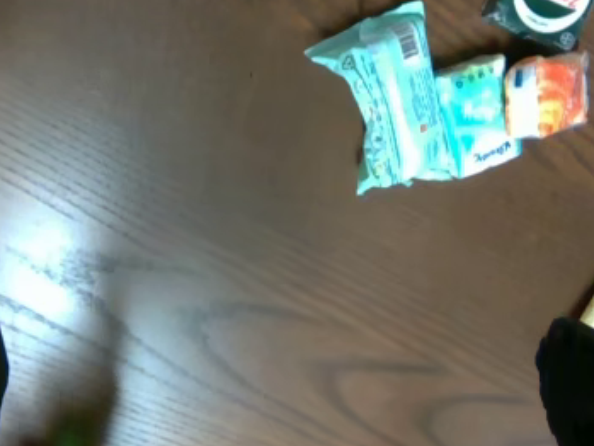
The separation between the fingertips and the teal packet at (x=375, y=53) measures 27.6 centimeters.
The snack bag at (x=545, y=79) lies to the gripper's right.
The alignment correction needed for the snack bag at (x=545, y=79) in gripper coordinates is 18.0 centimeters right and 4.0 centimeters down.
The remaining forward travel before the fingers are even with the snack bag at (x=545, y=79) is 27.1 centimeters.
